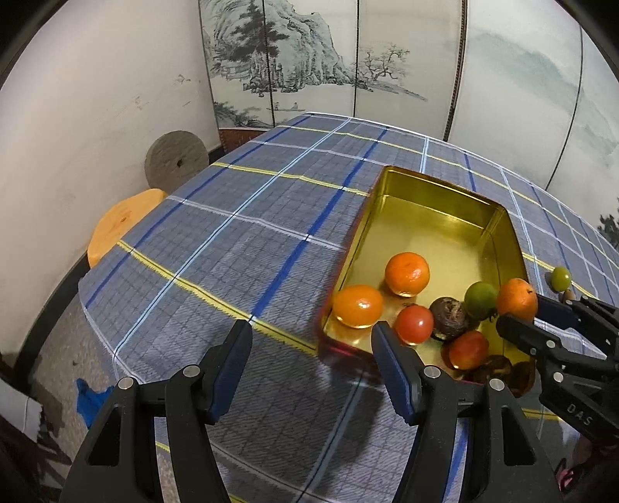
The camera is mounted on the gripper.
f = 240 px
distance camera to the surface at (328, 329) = 7.4 inches
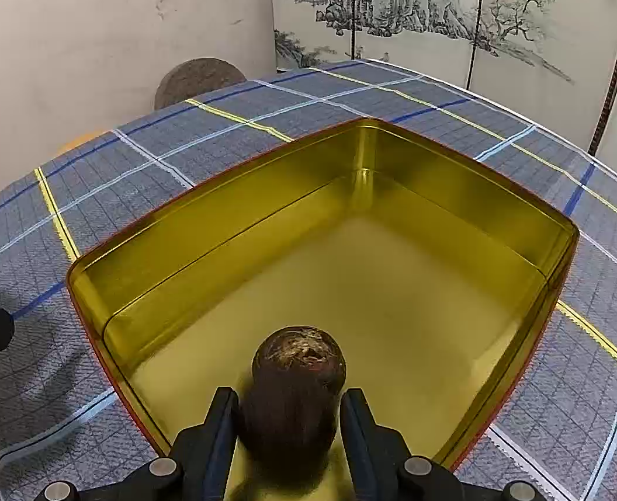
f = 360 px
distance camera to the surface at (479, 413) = 5.1 inches
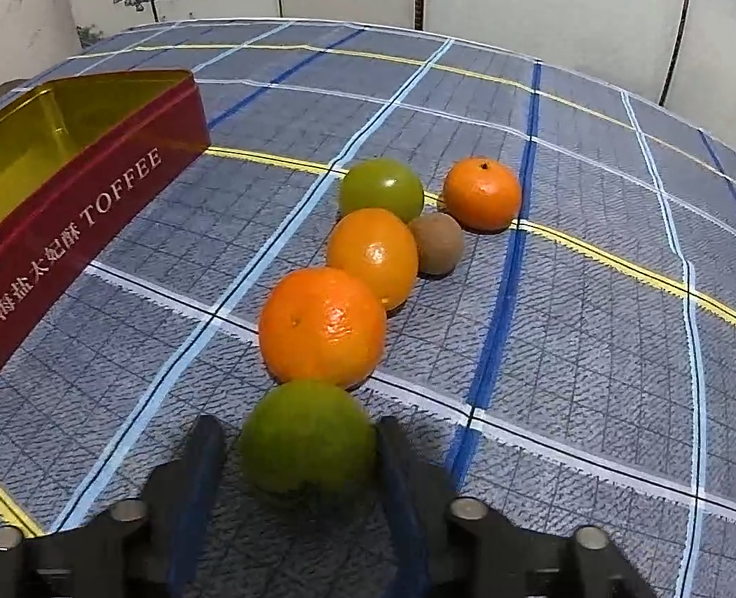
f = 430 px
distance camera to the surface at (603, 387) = 5.8 inches
